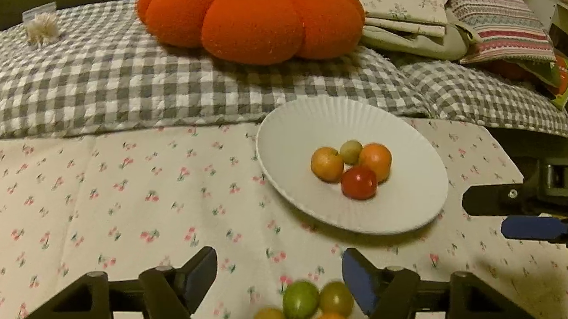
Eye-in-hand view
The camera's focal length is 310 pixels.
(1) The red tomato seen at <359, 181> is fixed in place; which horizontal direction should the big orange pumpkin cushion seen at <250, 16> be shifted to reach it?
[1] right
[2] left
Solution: [1] right
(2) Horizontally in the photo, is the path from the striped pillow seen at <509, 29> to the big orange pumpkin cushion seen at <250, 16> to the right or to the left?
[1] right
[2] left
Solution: [2] left
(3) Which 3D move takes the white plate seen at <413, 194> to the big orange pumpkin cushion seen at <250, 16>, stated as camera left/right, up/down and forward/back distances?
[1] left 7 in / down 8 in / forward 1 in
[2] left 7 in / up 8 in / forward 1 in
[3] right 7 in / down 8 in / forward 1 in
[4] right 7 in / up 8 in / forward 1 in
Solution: [2] left 7 in / up 8 in / forward 1 in
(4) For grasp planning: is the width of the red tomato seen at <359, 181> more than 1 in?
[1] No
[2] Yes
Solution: [2] Yes
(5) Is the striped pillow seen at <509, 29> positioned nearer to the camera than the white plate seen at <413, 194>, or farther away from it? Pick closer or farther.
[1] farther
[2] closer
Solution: [1] farther
